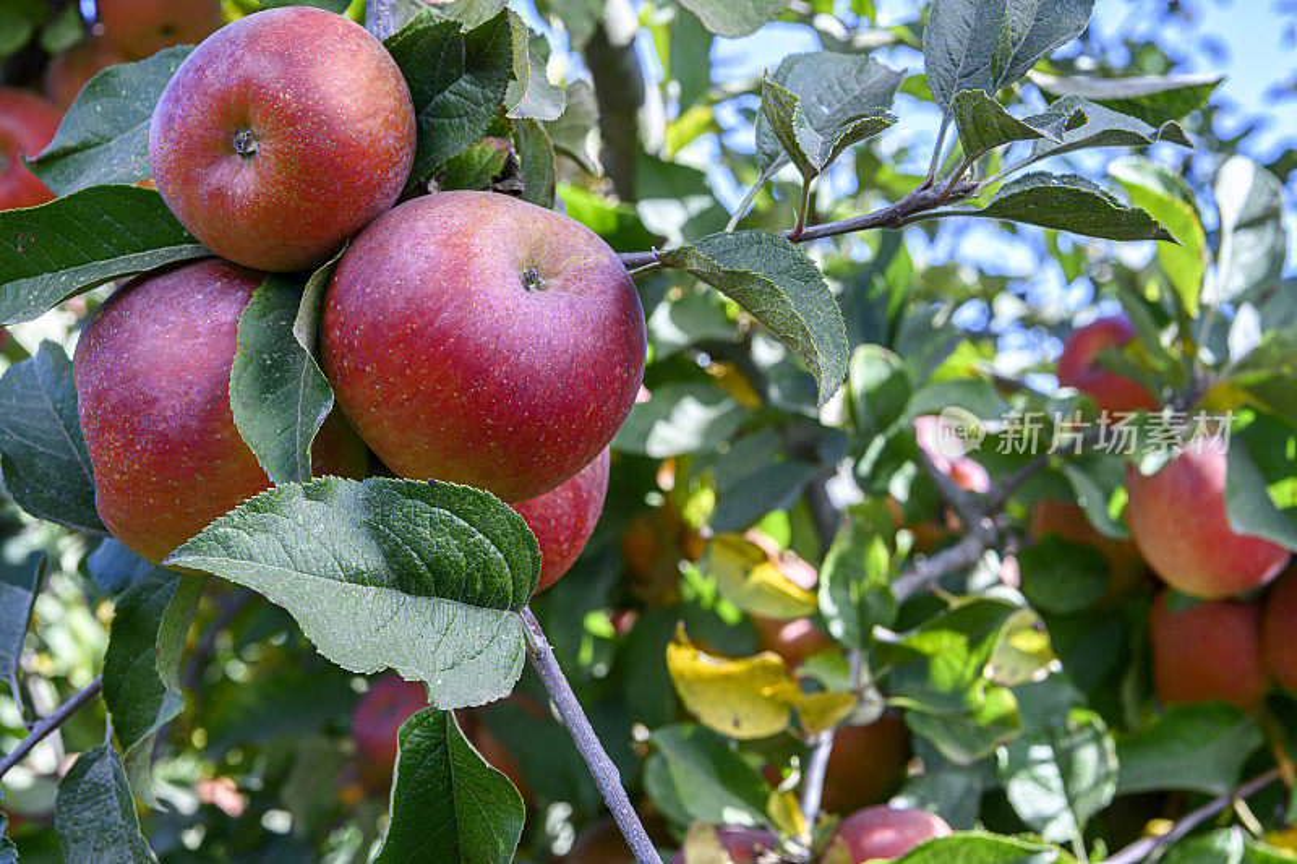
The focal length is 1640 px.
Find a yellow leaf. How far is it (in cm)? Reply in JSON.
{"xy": [733, 689], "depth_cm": 61.8}
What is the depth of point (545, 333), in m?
0.408
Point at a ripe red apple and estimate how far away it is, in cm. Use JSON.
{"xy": [482, 341], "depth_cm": 40.5}
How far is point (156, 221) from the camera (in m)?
0.447
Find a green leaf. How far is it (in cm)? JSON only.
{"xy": [388, 577], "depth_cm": 39.5}
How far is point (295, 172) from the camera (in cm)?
41.3
